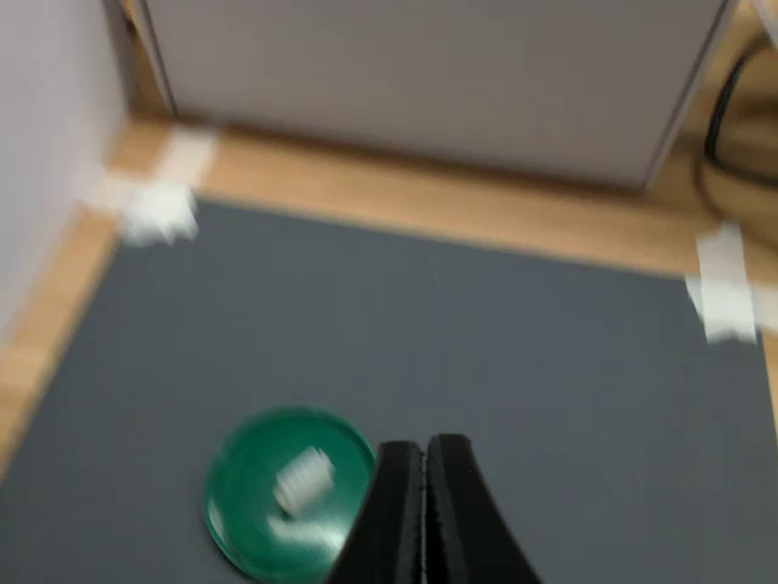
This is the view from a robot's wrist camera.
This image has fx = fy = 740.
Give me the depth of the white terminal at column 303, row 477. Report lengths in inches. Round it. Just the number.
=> 15
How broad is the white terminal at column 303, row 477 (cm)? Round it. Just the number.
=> 3
